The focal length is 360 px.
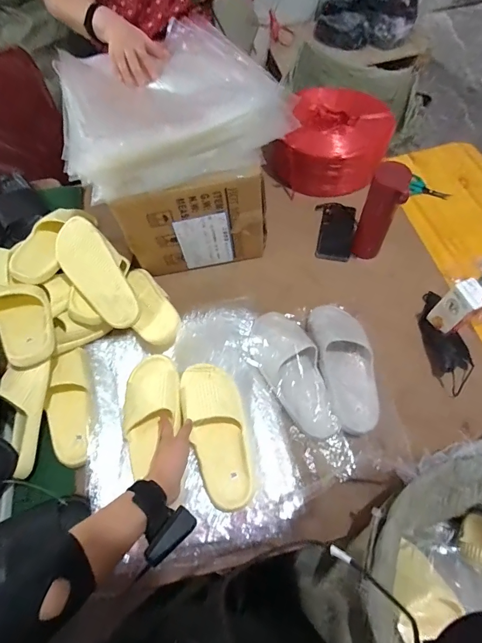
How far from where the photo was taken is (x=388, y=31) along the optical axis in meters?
1.84

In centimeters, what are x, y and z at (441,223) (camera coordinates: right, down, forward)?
(46.2, -22.6, 84.0)

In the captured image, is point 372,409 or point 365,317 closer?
point 372,409

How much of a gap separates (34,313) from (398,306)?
702mm

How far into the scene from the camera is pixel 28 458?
2.047ft

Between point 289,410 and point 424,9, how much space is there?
265.5 cm

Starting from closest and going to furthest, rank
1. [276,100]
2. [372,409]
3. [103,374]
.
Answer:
[276,100] < [372,409] < [103,374]

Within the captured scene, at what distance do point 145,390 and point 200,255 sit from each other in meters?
0.32

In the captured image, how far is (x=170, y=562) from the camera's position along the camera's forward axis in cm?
58.7

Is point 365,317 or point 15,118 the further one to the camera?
point 15,118

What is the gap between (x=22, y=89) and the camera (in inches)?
43.49

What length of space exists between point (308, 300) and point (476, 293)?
31.6 cm

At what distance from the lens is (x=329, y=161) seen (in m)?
0.82

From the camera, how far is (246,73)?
62.6 centimetres

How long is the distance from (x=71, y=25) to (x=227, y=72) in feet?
1.71

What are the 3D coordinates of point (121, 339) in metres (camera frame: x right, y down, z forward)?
(-0.241, 0.037, 0.736)

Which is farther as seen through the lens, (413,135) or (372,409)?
(413,135)

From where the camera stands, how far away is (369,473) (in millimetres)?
618

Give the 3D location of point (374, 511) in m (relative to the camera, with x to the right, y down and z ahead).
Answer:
(0.200, 0.284, 0.546)

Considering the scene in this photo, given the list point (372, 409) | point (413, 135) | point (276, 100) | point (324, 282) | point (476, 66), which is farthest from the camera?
point (476, 66)

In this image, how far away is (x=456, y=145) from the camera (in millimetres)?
901

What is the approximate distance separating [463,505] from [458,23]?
99.58 inches

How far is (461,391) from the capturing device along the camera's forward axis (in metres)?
0.67
